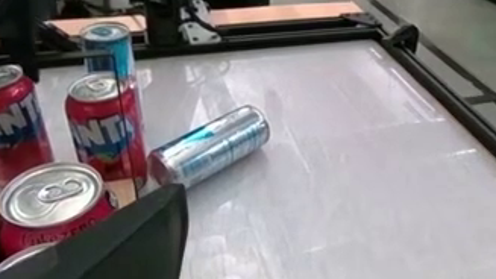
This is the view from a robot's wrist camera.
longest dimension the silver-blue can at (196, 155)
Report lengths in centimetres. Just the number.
14.0

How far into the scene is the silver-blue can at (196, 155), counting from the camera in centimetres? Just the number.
50.5

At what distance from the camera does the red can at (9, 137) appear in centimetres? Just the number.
47.1

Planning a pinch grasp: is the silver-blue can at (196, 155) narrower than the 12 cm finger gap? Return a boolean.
true

